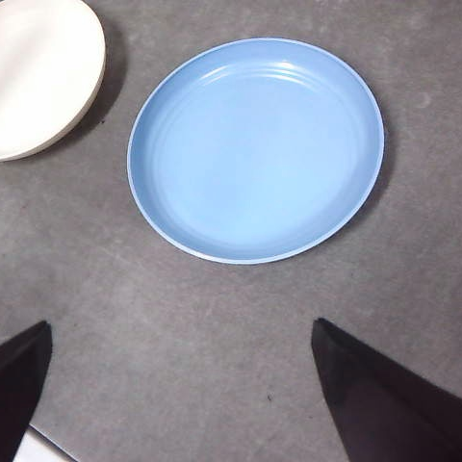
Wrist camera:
**Question:** Tell me the width of the blue plate at column 256, row 143 in the real world.
A) 12.0 centimeters
B) 7.2 centimeters
C) 19.9 centimeters
**Answer:** C

**Question:** How far are the blue plate at column 256, row 143 and the white plate at column 16, row 79 from each other?
A) 26.4 centimeters
B) 14.6 centimeters
**Answer:** A

**Question:** Tell me: the blue plate at column 256, row 143 or the white plate at column 16, row 79, which is nearer the camera?
A) the blue plate
B) the white plate
**Answer:** A

